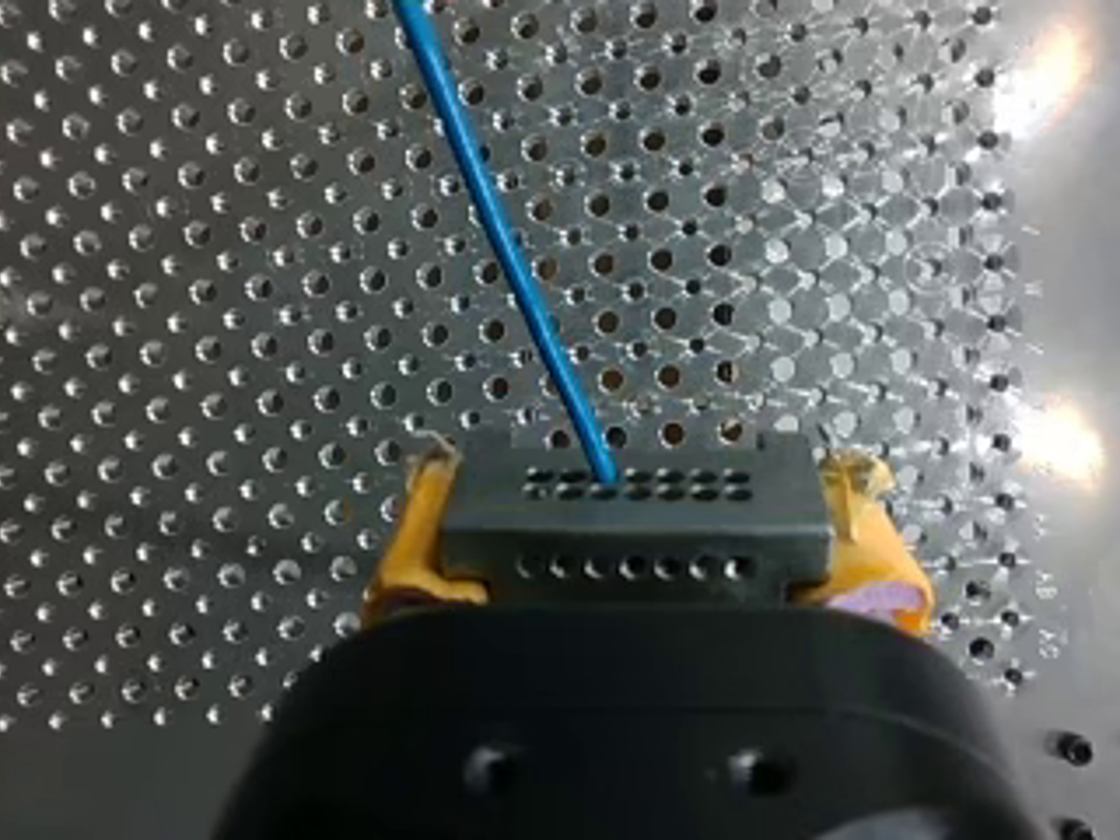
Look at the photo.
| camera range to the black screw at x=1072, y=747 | 35.7 cm |
